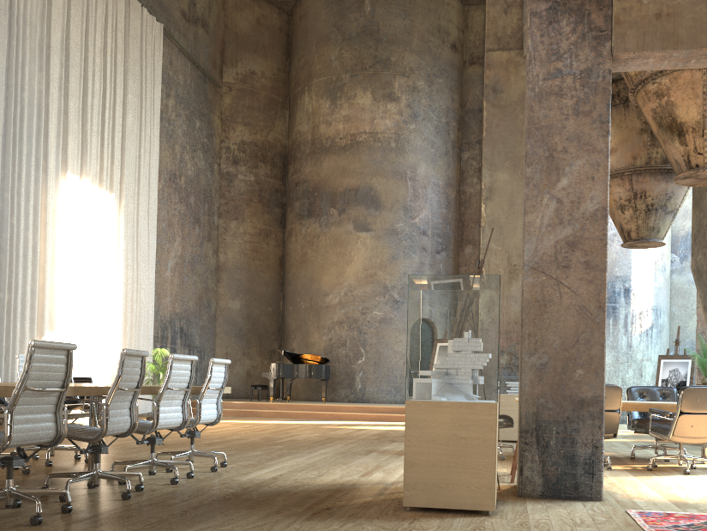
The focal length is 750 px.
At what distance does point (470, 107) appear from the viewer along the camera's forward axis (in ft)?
72.0

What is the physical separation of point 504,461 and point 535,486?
2715 millimetres

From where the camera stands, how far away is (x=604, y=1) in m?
5.93

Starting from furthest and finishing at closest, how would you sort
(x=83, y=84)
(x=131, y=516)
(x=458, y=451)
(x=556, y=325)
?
(x=83, y=84)
(x=556, y=325)
(x=458, y=451)
(x=131, y=516)

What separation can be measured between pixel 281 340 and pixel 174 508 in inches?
677

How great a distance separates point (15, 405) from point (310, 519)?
1.78 meters

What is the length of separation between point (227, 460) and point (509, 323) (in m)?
6.33

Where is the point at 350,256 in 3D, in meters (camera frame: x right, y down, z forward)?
(-0.06, -0.23, 19.94)

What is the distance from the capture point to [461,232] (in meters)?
21.4

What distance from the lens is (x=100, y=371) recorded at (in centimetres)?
1446

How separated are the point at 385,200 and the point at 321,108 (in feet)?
10.2

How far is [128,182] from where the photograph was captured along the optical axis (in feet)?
52.2

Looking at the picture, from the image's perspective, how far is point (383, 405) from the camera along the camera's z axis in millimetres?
17754

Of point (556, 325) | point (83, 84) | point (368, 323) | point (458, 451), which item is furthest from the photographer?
point (368, 323)

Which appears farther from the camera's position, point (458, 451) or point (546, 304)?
point (546, 304)

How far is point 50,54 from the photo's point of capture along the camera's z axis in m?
13.4

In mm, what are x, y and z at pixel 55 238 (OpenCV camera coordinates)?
(-5124, -434, 13239)

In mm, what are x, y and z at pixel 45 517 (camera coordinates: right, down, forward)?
(-1789, 1456, 4246)

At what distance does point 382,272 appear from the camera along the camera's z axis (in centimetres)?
1980

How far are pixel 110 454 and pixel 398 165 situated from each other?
1367 centimetres

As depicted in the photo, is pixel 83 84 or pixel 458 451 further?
pixel 83 84

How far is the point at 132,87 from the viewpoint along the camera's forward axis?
16.2m

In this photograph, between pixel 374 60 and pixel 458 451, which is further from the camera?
pixel 374 60
